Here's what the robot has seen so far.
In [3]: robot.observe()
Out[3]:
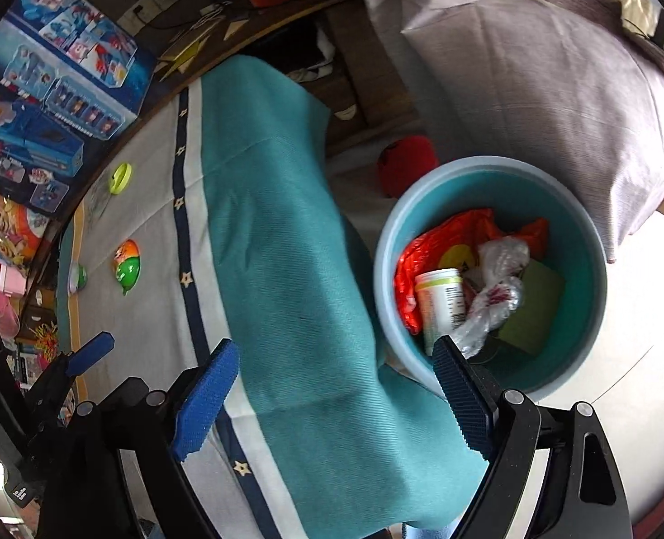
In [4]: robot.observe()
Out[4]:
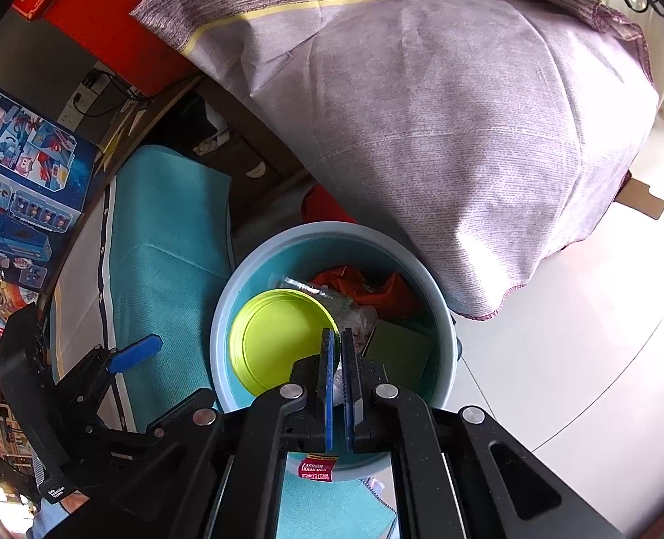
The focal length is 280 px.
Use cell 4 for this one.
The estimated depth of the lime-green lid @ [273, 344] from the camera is 13.2 cm.
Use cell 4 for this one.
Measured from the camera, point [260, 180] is 60.7 cm away.
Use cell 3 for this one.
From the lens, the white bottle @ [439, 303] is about 26.7 cm away.
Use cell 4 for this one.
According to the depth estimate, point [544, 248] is 20.4 cm from the camera.
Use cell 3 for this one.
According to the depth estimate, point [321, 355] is 18.4 cm from the camera.
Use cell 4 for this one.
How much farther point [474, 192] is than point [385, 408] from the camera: 10.1 cm.
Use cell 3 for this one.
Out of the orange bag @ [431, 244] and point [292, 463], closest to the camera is point [292, 463].
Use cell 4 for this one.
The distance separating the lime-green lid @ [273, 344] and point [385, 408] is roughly 7.5 cm.
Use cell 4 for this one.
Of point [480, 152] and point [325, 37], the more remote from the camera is point [325, 37].
